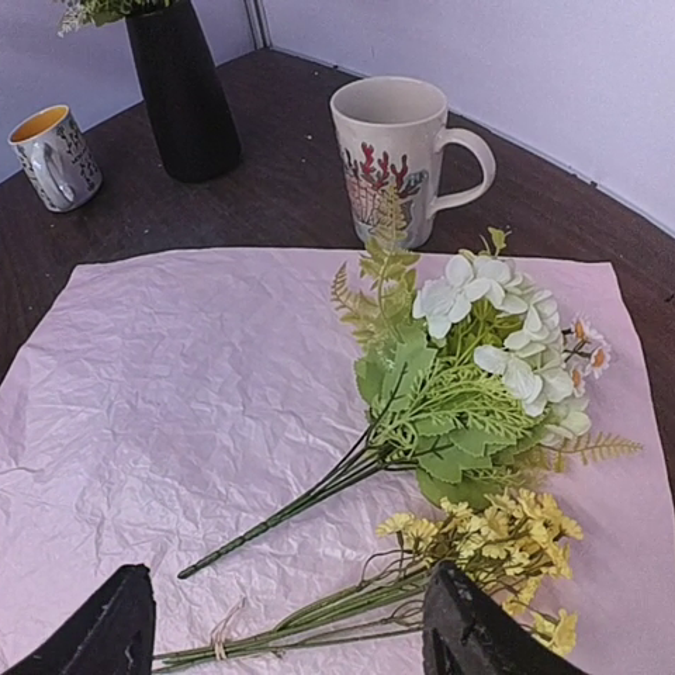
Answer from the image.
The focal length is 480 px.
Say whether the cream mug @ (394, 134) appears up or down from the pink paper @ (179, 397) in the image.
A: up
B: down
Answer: A
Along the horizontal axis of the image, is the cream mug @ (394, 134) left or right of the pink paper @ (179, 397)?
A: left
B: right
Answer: B
